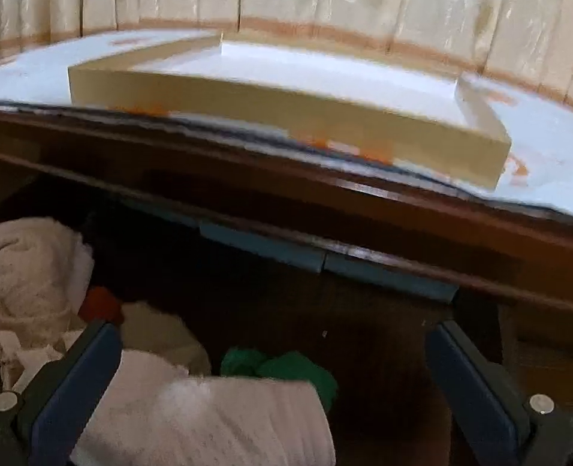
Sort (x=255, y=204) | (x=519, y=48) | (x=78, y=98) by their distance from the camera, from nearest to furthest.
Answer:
(x=255, y=204) → (x=78, y=98) → (x=519, y=48)

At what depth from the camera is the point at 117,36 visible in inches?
25.02

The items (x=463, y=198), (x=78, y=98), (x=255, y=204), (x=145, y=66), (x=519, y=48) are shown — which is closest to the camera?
(x=463, y=198)

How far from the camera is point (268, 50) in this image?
15.61 inches

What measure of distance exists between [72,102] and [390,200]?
0.217m

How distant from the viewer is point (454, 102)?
13.03 inches

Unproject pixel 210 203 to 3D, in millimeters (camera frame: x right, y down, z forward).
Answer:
(-40, -15, 188)

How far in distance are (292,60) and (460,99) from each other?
19.0 centimetres

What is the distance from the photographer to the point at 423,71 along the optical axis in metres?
0.355

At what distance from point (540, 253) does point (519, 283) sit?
0.020 m

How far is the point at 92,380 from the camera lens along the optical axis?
0.288ft

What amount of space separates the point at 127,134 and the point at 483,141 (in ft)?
0.602

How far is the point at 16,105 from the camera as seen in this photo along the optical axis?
0.224m

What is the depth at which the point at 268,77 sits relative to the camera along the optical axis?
0.323m

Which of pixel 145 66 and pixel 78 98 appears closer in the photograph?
pixel 78 98

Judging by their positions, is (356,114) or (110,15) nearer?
(356,114)

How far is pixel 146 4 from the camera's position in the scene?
2.219 feet

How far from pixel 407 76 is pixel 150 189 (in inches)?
11.88

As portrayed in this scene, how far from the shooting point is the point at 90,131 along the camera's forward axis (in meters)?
0.191

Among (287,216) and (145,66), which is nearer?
(287,216)

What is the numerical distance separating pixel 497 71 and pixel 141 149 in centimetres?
66.3

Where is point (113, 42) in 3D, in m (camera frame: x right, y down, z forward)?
(-0.321, -0.353, 0.564)

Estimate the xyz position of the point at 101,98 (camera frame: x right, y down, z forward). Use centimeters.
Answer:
(-11.9, -8.6, 20.4)
